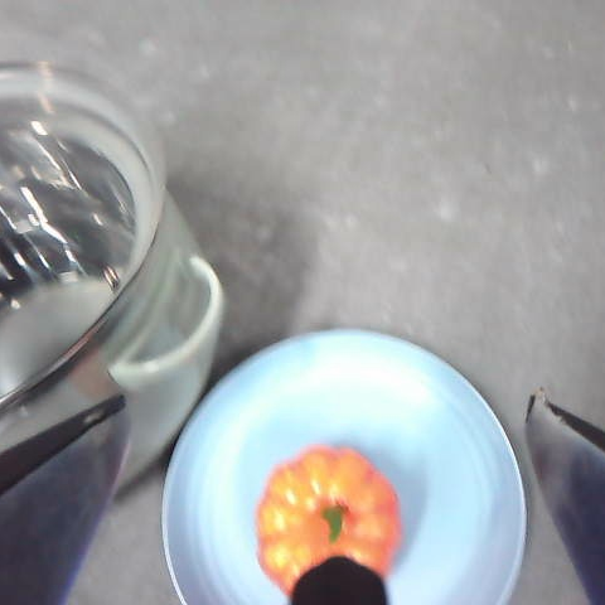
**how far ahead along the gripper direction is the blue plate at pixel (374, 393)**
20.2 centimeters

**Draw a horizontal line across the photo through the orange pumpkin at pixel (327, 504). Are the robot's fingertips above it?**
Yes

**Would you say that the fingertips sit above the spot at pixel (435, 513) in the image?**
Yes

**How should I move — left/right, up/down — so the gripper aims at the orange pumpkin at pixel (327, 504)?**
Left: 0.1 centimeters, then down: 12.3 centimeters

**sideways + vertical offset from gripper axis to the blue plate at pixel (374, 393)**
Right: 2.9 centimeters, then down: 11.5 centimeters

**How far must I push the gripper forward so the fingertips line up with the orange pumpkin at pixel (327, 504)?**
11.0 centimeters

